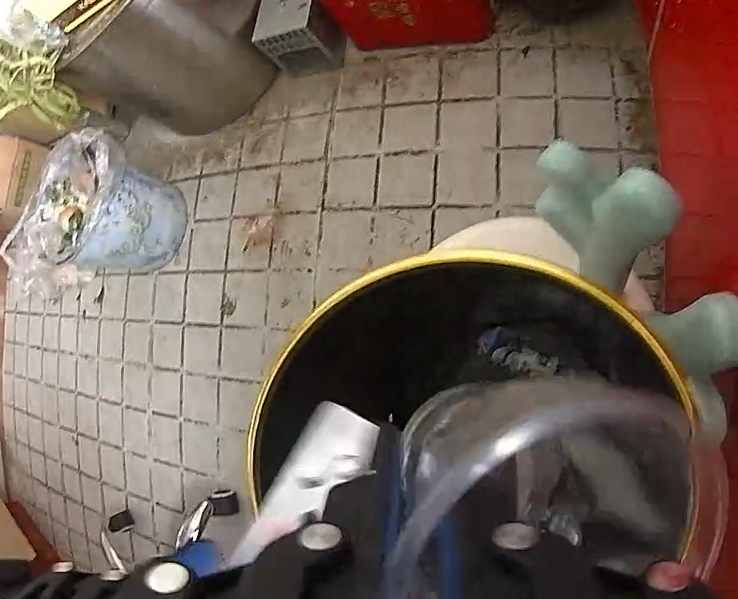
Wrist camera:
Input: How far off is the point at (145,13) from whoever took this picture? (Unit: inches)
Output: Depth: 24.4 in.
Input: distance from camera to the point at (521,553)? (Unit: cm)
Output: Depth: 7.2 cm.
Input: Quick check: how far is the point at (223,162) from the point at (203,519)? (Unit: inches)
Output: About 27.5 in.
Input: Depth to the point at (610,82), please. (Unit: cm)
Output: It's roughly 68.4 cm from the lens.
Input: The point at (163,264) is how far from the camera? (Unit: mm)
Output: Somewhere near 982 mm.
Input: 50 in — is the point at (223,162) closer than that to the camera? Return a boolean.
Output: True
